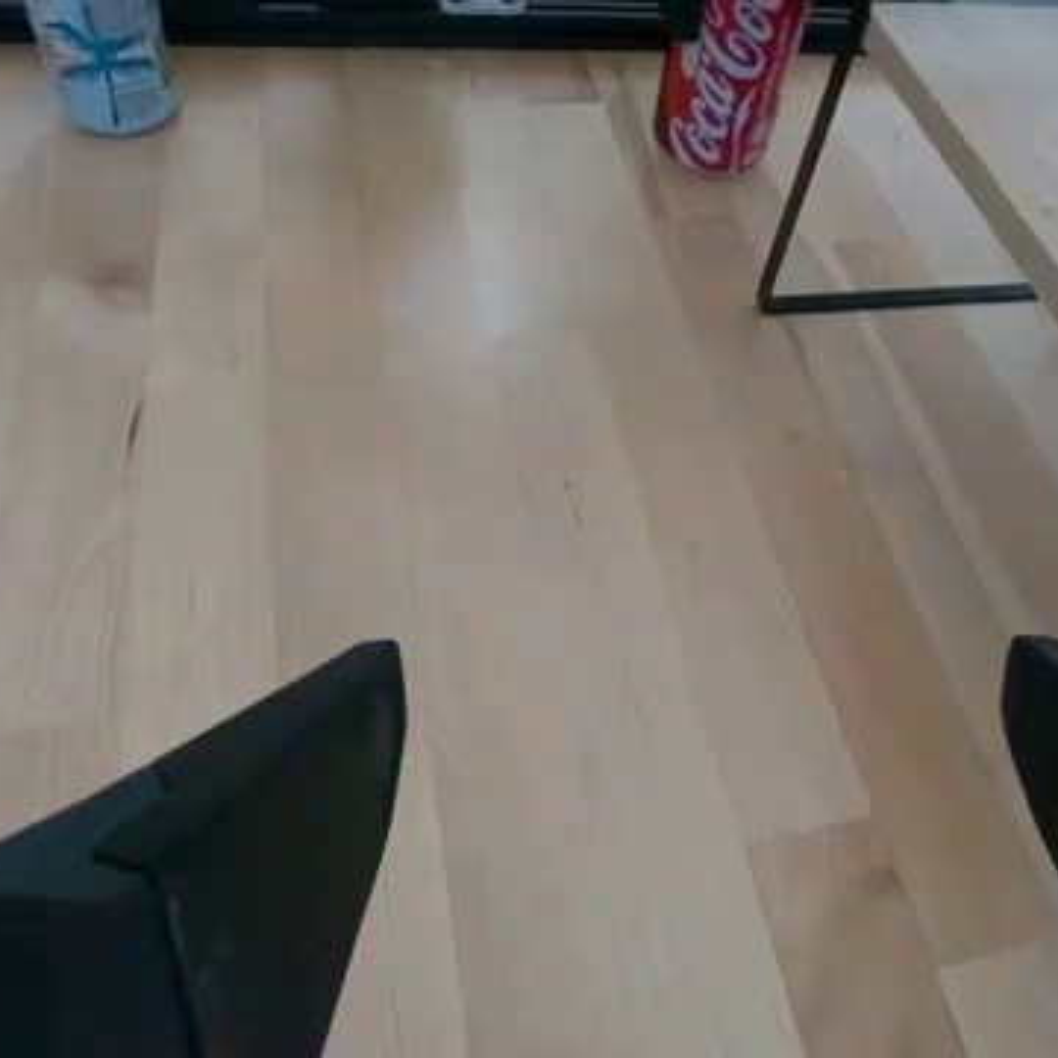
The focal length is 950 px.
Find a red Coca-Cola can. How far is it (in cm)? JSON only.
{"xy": [718, 92], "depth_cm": 49.2}
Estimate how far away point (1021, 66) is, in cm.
32.9
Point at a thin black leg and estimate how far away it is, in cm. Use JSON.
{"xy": [994, 292], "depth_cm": 48.7}
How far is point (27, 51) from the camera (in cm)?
50.9
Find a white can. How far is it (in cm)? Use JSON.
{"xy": [104, 57], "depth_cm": 44.3}
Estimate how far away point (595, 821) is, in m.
0.30
